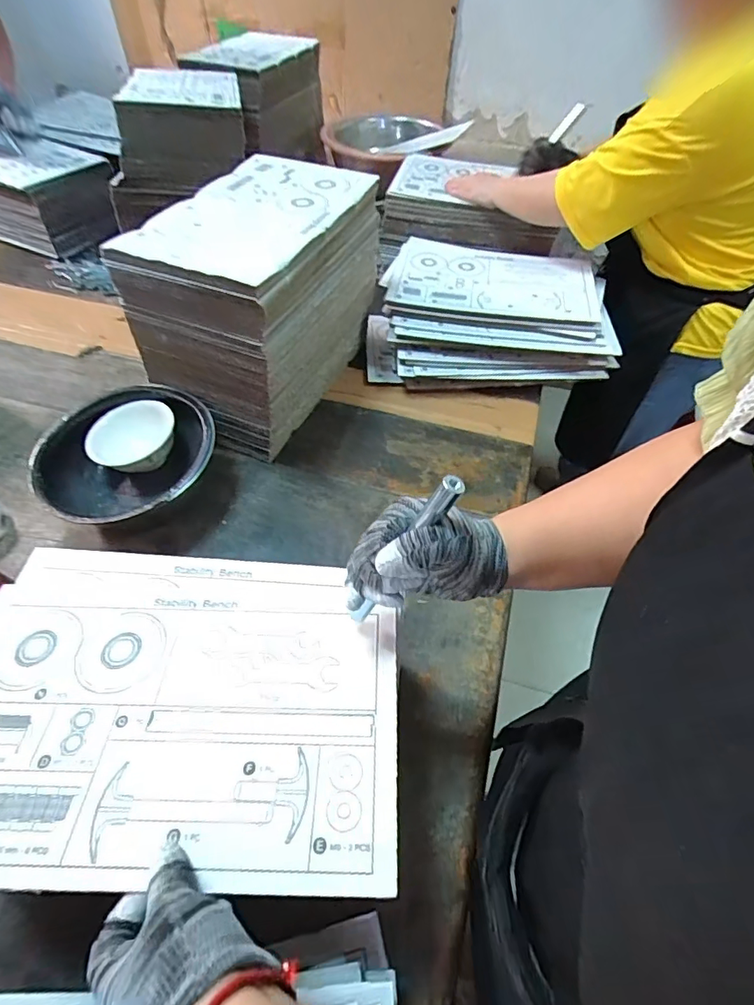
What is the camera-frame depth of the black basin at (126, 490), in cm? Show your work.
Edge pixels: (34, 494), (212, 417)
Actual size across the line of sight ≈ 28.6 cm
Size in the image = sqrt((212 - 34)^2 + (494 - 417)^2) = 194 px
Focal length ≈ 500 px
Distance = focal length * actual size / size in the image = 500 * 28.6 / 194 = 73.7 cm
